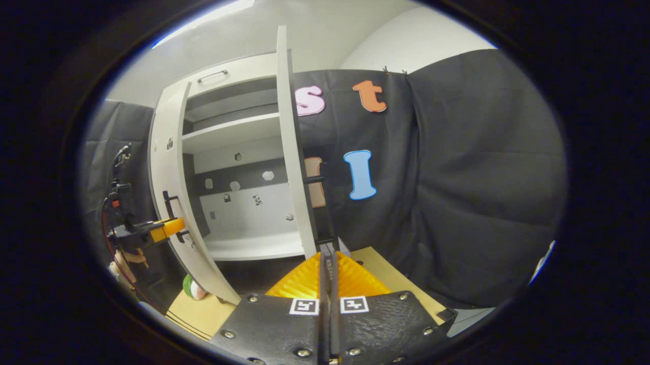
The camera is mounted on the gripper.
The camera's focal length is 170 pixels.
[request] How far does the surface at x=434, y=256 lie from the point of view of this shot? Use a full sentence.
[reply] From where the picture was taken, the surface at x=434, y=256 is about 25.0 inches away.
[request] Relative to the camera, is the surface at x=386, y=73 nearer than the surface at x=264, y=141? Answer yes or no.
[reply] No.
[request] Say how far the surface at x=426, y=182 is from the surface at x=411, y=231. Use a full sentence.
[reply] Between the surface at x=426, y=182 and the surface at x=411, y=231, the distance is 12.2 inches.
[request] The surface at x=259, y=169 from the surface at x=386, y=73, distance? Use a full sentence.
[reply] As the crow flies, the surface at x=259, y=169 to the surface at x=386, y=73 is 35.6 inches.
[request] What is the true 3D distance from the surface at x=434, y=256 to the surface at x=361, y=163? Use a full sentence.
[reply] The Euclidean distance from the surface at x=434, y=256 to the surface at x=361, y=163 measures 26.1 inches.
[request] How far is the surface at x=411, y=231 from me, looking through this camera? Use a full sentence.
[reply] The depth at the surface at x=411, y=231 is 29.7 inches.
